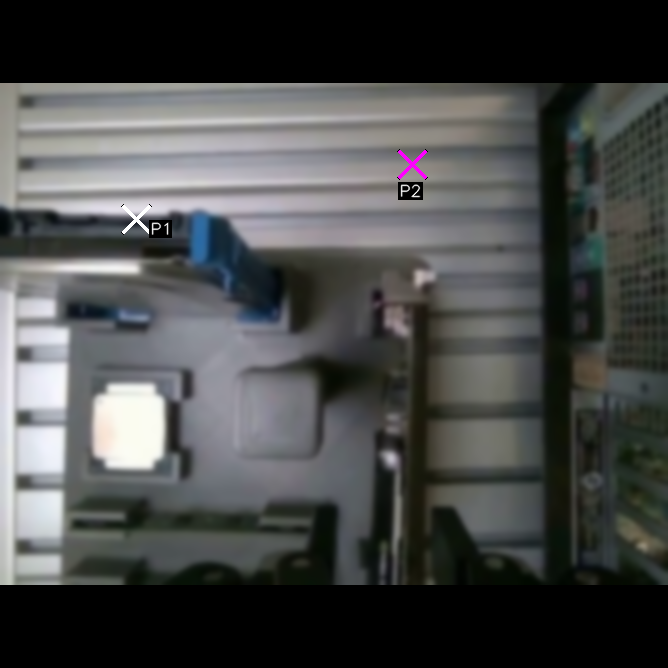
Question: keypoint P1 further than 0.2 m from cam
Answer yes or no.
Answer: No.

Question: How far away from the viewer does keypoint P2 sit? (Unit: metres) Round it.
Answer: 0.31 m.

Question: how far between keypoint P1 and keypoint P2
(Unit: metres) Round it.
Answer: 0.20 m.

